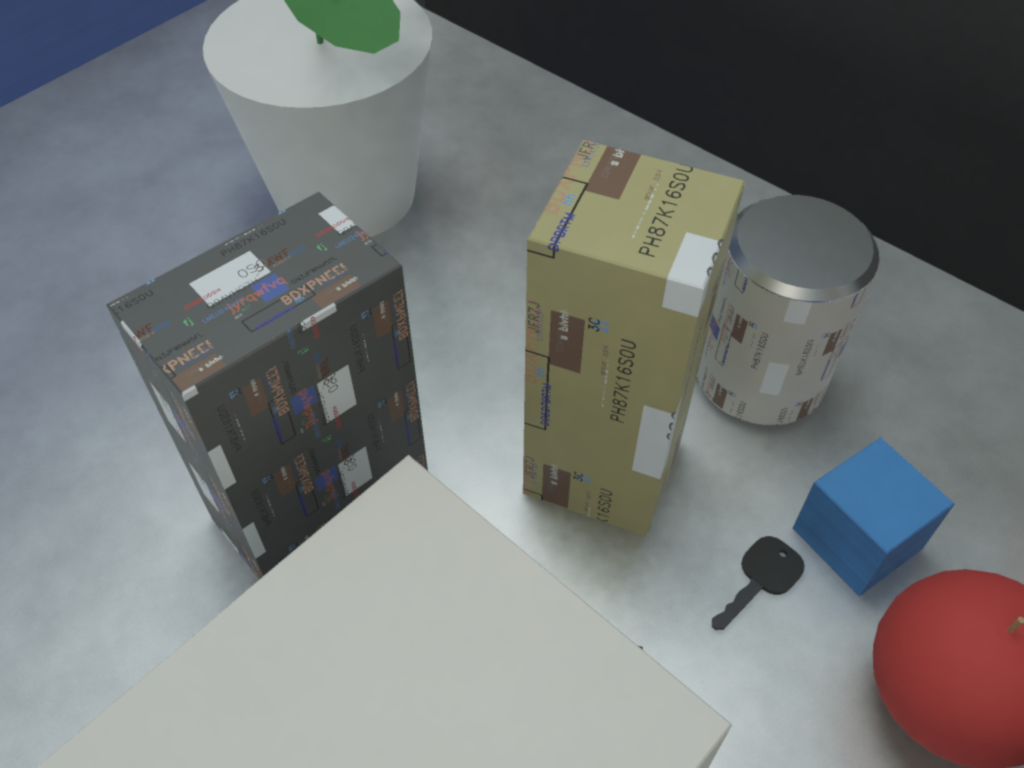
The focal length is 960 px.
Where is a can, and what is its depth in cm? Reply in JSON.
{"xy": [785, 307], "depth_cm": 46.2}
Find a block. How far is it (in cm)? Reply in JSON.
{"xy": [871, 515], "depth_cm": 45.2}
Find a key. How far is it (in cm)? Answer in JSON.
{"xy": [763, 575], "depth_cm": 48.1}
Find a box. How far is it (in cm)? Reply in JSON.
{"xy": [618, 327], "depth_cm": 38.3}
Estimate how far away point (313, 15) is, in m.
0.421
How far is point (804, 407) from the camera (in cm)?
52.8
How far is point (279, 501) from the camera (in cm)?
42.9
